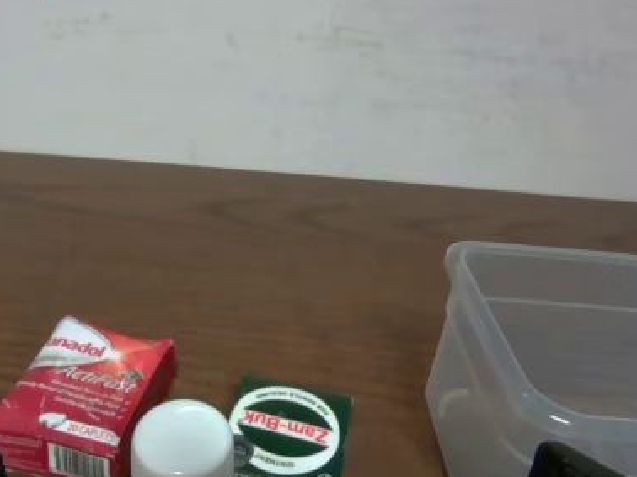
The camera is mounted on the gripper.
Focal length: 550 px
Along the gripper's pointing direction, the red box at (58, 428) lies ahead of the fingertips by 13 centimetres.
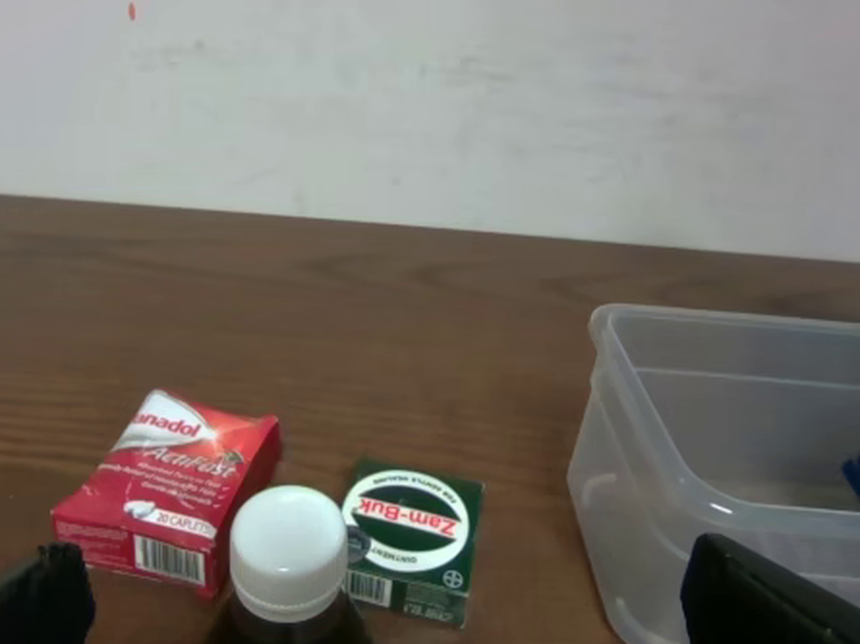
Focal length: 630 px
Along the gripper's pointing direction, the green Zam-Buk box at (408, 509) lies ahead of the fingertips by 15 centimetres.
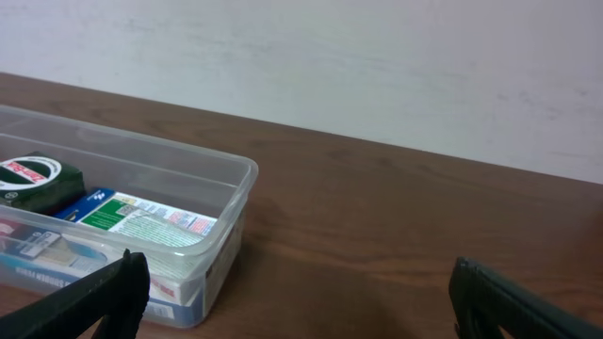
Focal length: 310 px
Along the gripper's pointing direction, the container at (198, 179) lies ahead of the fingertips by 21 centimetres.
